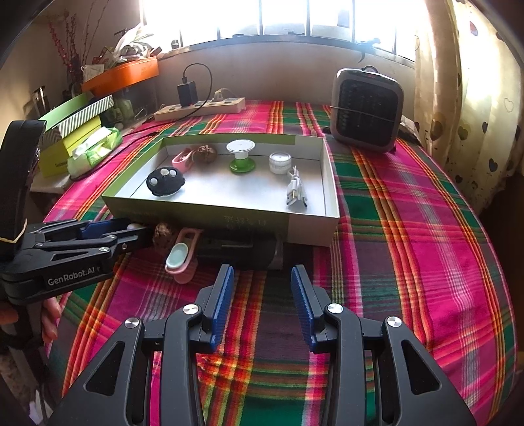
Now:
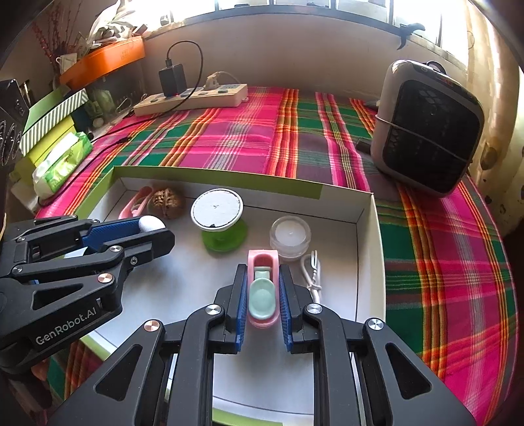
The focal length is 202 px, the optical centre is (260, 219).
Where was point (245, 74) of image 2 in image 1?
[242, 91]
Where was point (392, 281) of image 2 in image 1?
[346, 184]
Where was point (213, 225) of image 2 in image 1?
[240, 150]
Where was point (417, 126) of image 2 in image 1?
[354, 106]
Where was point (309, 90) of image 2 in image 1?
[291, 101]
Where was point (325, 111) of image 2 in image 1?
[302, 113]
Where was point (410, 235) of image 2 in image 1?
[358, 167]
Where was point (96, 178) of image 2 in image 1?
[136, 154]
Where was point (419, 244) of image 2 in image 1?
[365, 171]
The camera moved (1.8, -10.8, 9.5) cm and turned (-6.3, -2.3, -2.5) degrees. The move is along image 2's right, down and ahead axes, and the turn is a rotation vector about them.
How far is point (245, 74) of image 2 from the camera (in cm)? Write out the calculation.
In image 1: (242, 91)
Lens distortion: too large to triangulate
Estimated depth ≈ 39.9 cm
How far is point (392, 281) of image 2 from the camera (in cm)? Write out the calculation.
In image 1: (346, 184)
Lens distortion: too large to triangulate
Estimated depth ≈ 12.0 cm
